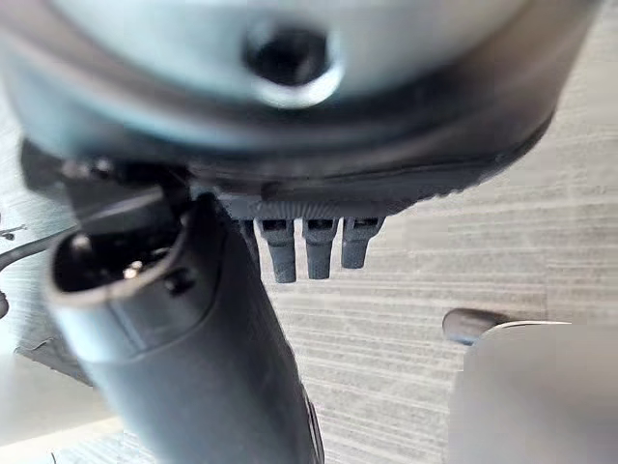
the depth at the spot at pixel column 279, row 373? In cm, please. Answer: 6.9 cm
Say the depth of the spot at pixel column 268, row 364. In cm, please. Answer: 6.6 cm
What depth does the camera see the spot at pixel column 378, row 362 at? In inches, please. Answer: 24.6 in
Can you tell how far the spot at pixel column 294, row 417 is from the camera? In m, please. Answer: 0.074 m
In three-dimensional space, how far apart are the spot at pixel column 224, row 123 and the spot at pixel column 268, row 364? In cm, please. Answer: 5.1 cm
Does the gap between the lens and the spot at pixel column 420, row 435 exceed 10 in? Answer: yes
